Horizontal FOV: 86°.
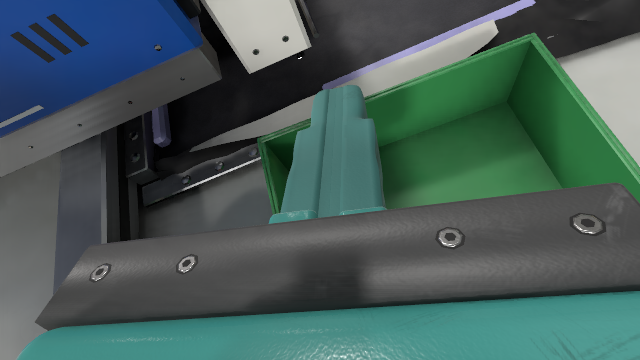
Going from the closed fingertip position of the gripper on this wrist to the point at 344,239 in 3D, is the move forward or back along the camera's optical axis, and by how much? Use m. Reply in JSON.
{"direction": "back", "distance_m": 0.085}

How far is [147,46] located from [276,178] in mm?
139

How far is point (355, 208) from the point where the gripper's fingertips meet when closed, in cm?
7.4

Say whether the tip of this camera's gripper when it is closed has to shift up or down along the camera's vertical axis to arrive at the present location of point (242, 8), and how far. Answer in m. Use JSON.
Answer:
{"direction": "up", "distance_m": 0.108}

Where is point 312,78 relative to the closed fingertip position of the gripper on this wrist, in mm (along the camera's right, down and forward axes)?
(-18, -82, 233)

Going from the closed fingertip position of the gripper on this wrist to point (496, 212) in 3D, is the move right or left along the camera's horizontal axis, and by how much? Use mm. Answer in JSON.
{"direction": "right", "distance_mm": 22}

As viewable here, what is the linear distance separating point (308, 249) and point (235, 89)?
375 millimetres

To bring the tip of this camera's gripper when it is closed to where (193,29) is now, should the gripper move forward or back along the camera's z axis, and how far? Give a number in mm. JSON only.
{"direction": "forward", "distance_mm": 115}

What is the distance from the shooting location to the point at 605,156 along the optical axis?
0.219m

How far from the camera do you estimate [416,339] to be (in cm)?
4.7

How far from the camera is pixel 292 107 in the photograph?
1.156 feet

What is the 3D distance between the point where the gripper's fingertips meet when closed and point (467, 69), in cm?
16.3

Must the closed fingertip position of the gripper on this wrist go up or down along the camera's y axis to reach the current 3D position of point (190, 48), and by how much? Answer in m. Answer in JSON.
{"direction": "up", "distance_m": 0.072}

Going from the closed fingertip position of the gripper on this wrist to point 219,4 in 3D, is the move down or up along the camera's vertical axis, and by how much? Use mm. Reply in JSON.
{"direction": "up", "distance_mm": 107}

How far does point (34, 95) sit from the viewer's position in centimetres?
26.6

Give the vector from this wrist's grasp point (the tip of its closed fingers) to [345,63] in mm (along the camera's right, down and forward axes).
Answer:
(19, -98, 230)

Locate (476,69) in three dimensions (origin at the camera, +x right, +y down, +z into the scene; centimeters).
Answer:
(12.2, -8.6, 26.6)

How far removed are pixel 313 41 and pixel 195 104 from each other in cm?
16.0

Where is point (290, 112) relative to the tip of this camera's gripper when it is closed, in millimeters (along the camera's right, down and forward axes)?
(-40, -38, 201)

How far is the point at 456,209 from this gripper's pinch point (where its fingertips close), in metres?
0.095
